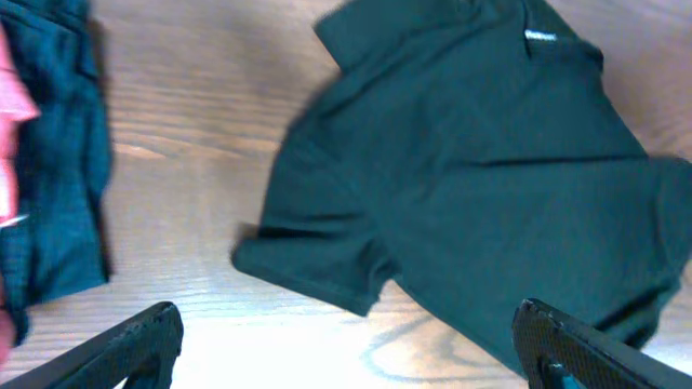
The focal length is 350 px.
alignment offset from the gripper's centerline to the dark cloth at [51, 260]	left by 24.2 cm; down by 10.1 cm
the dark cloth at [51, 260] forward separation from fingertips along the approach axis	15.9 cm
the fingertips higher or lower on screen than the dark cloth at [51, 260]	lower
